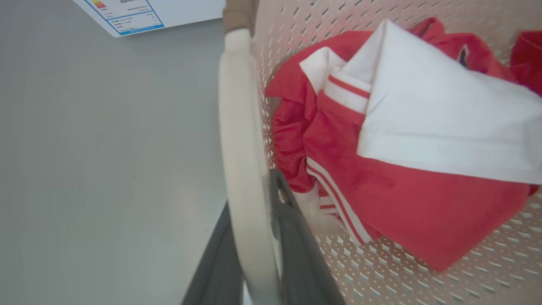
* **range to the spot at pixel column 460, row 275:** 6.1 inches
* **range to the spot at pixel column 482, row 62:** 6.0 inches
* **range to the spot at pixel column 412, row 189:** 5.4 inches
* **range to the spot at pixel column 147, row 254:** 8.6 inches
